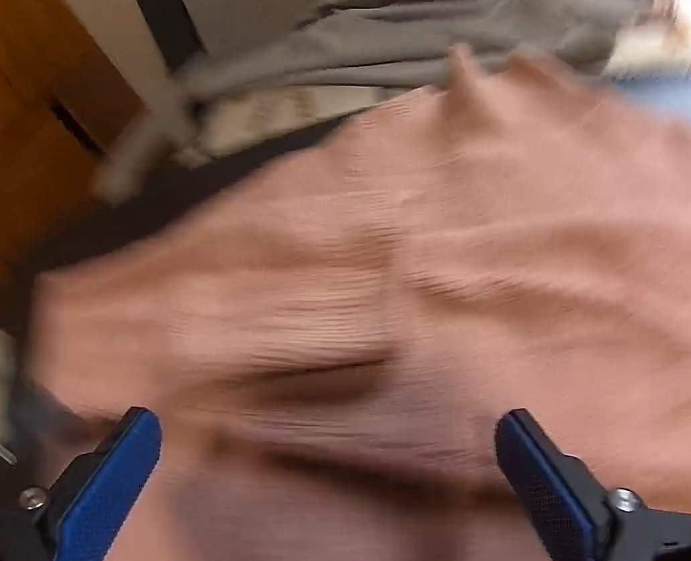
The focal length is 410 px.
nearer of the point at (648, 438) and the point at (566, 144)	point at (648, 438)
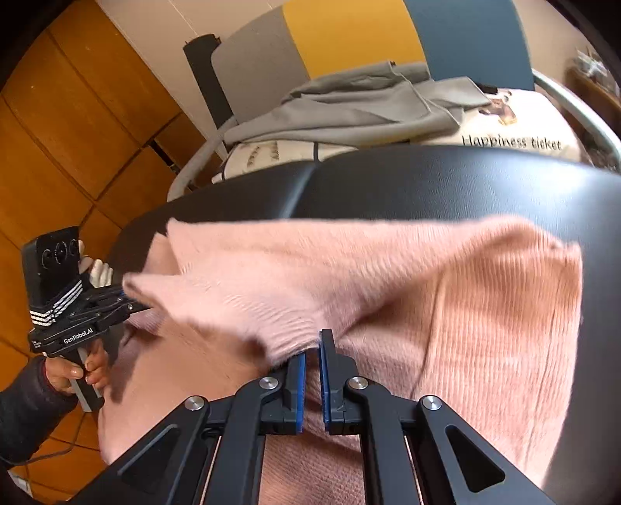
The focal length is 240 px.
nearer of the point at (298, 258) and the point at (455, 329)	point at (455, 329)
